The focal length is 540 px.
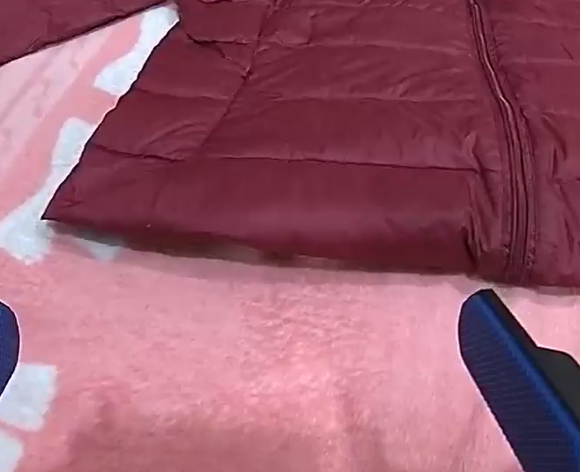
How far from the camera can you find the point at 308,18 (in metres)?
0.38

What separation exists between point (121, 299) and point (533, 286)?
0.21 meters

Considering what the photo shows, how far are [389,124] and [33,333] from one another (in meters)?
0.22

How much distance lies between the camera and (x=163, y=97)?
33.8cm

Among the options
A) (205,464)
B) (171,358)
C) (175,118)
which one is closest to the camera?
(205,464)

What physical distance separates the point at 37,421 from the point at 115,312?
6.9 centimetres

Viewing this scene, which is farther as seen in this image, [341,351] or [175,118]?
[175,118]

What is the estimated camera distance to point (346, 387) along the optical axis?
0.788ft

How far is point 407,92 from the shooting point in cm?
31.7

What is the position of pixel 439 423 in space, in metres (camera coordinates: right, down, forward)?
(0.067, 0.086, 0.227)

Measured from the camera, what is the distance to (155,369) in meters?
0.25

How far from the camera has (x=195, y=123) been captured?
1.043ft

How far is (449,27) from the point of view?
1.243 feet

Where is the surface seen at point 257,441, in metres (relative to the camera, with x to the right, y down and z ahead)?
(-0.012, 0.091, 0.227)

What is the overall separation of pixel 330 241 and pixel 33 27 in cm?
33.9

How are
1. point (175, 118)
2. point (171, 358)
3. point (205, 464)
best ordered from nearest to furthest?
point (205, 464) < point (171, 358) < point (175, 118)

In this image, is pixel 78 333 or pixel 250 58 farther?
pixel 250 58

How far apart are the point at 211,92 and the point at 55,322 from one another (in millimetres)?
177

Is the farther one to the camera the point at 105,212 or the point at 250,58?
the point at 250,58

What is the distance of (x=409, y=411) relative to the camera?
9.12 inches

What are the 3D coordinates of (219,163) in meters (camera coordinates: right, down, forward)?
(-0.037, -0.038, 0.286)

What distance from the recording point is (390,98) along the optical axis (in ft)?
1.04

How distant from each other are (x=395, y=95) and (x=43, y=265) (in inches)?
8.99
